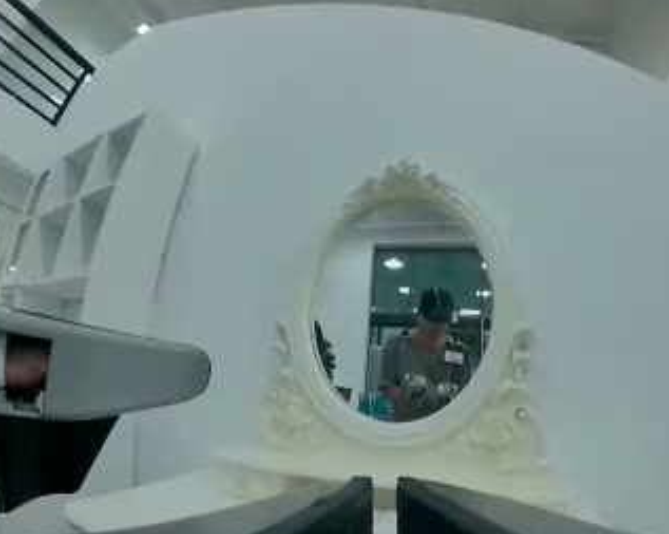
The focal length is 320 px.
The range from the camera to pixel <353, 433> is 25.4 inches.
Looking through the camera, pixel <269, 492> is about 21.9 inches away.
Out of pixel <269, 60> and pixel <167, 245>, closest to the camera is pixel <167, 245>.
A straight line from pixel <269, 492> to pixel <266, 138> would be 42.7 inches long.
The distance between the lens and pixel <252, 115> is 47.8 inches.
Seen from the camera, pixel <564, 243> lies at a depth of 25.9 inches.
